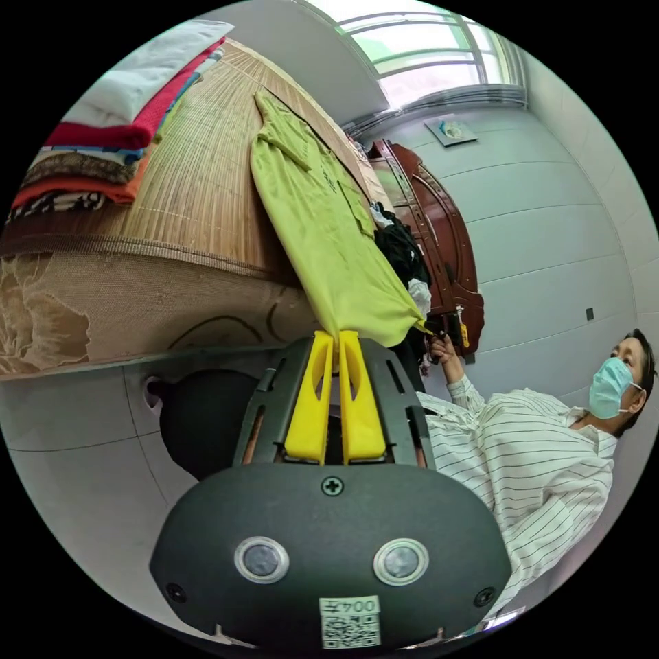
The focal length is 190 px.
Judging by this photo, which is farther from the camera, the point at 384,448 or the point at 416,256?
the point at 416,256

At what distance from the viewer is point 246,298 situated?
0.680 feet

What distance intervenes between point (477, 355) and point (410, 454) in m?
1.662

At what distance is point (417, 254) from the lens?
97.2cm

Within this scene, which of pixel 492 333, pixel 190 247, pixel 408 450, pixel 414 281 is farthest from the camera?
pixel 492 333

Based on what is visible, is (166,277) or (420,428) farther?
(166,277)

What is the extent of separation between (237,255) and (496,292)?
1.729 metres

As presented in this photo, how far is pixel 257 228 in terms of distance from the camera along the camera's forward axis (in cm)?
20.6

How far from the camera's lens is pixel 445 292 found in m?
1.218

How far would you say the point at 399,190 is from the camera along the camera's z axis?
4.378 feet

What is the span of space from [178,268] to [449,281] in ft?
5.226

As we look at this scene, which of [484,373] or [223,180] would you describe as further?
[484,373]

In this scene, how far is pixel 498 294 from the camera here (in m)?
1.160

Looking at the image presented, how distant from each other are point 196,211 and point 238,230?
0.172ft

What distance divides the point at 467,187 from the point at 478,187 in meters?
0.114

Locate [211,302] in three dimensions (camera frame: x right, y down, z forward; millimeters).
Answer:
(-126, -35, 180)

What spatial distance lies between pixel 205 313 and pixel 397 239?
3.269 ft

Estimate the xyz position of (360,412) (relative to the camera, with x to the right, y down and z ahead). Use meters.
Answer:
(0.011, 0.030, 0.073)

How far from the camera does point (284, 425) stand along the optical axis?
0.067 metres

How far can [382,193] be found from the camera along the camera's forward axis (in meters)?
1.279

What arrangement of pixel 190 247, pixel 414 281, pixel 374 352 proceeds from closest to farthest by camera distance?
pixel 374 352 → pixel 190 247 → pixel 414 281

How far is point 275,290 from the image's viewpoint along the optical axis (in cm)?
22.7

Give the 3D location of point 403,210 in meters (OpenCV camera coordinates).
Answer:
(0.592, -1.022, 1.327)
